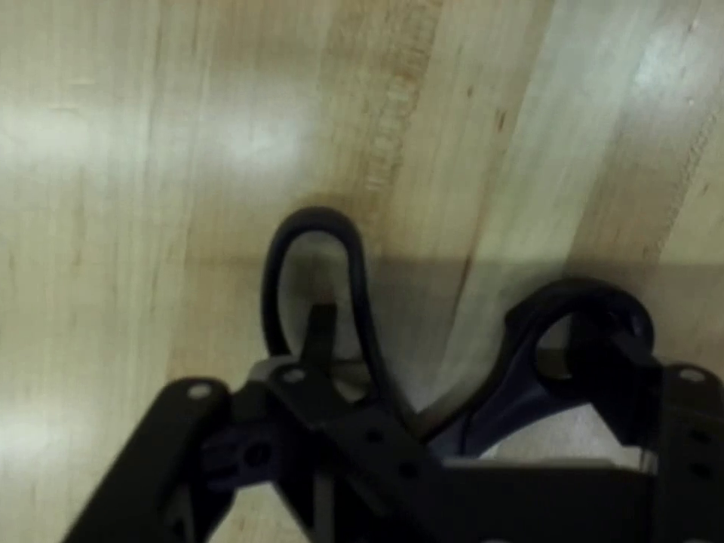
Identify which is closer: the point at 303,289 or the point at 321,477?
the point at 321,477

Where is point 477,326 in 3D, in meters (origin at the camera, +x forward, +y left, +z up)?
(0.164, -0.034, -0.016)

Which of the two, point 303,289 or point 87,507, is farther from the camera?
point 303,289

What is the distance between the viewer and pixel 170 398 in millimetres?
108

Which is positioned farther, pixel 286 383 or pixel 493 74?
pixel 493 74

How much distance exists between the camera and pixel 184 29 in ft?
0.441

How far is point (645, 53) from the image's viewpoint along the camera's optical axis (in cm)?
14.2

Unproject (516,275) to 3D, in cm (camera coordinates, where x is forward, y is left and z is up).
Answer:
(16.0, -4.4, -0.1)

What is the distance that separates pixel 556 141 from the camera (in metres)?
0.148

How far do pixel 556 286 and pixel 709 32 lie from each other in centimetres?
7.4

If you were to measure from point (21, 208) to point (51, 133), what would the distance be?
2.2 cm

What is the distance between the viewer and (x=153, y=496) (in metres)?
0.083

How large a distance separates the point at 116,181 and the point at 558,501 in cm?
12.7

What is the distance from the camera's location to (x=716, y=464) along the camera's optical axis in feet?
0.284

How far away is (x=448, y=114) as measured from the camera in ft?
0.473

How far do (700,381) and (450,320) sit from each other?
0.213 ft

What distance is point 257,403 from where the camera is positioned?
0.116 metres

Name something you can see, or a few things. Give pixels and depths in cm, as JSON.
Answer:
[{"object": "scissors", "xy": [500, 407], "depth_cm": 16.5}]
